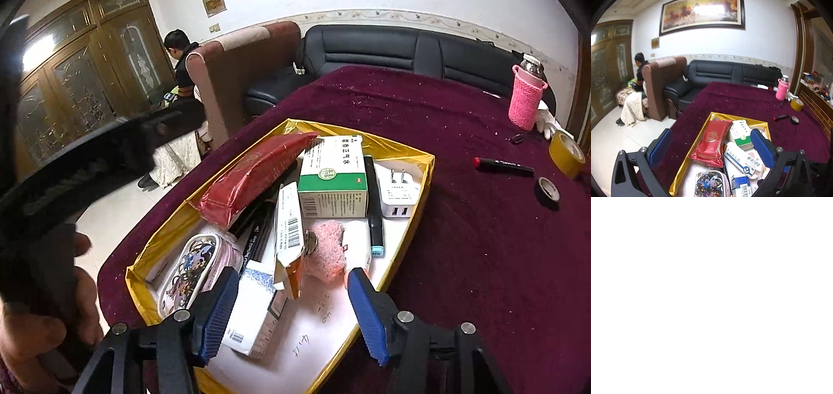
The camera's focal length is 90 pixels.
Between the box at <690, 155> and the spot at pixel <680, 123>, the lens is nearest to the box at <690, 155>.
The spot at pixel <723, 26> lies at roughly 1315 mm from the camera.
Seen from the camera, of the spot at pixel <741, 90> and the spot at pixel <674, 147> the further one is the spot at pixel <741, 90>.
In the depth comparison of the spot at pixel <725, 156> and the spot at pixel <759, 78>, the closer one is the spot at pixel <725, 156>.
The depth of the spot at pixel <701, 48> is 1607 mm.
